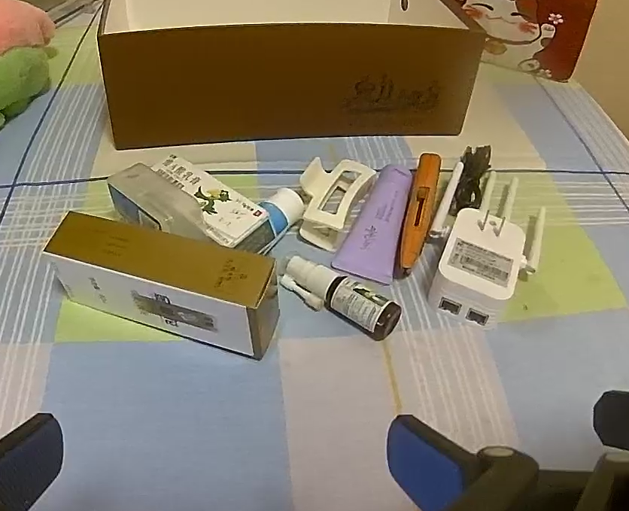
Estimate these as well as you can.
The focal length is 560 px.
Seen from the camera, the spot at pixel 114,329 lies at a depth of 34.7 centimeters.
The camera's distance to the spot at pixel 34,224 comes out to 41.0 centimeters.
Depth comparison of the spot at pixel 604,52 and the spot at pixel 147,458: the farther is the spot at pixel 604,52.
The depth of the spot at pixel 389,316 is 35.4 centimeters.
From the lens, the spot at pixel 366,409 is about 32.8 centimeters away.
The distance from the camera to the spot at pixel 490,60 is 67.2 centimeters.
